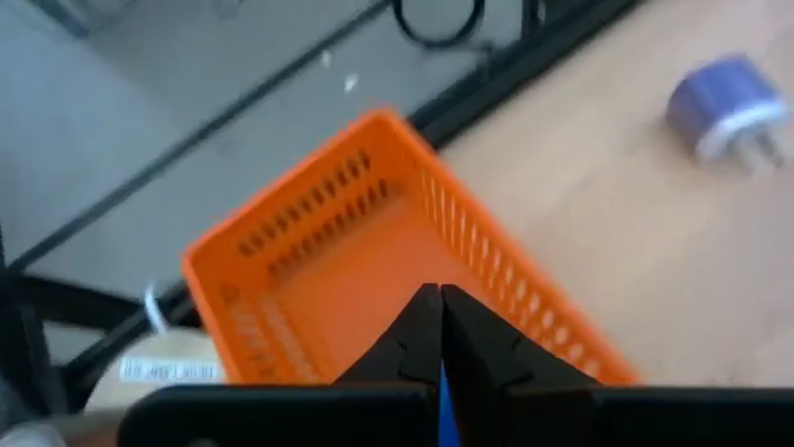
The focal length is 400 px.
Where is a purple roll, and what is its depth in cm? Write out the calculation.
Location: (726, 106)
Opposite edges: (722, 161), (731, 54)
Size in the image = sqrt((731 - 722)**2 + (161 - 54)**2) = 107 px
True size ~ 4.6 cm
Depth = focal length * true size / size in the image = 400 * 4.6 / 107 = 17.2 cm
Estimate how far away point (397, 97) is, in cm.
128.7
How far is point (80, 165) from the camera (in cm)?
151.9
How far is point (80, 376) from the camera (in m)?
0.191
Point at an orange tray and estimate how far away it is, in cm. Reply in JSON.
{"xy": [372, 247], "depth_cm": 21.1}
